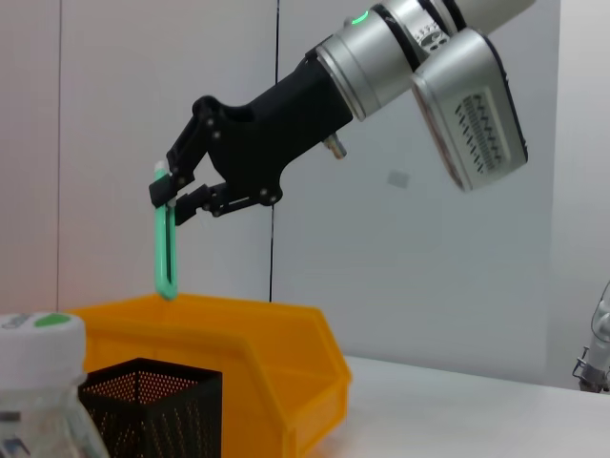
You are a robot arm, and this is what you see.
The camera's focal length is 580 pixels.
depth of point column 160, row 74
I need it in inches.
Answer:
Somewhere near 26.3 inches.
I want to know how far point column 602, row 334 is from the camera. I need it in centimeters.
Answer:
Maybe 179.1 centimeters.
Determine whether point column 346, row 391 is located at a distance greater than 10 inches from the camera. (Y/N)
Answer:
Y.
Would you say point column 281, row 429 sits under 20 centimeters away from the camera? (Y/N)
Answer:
N.
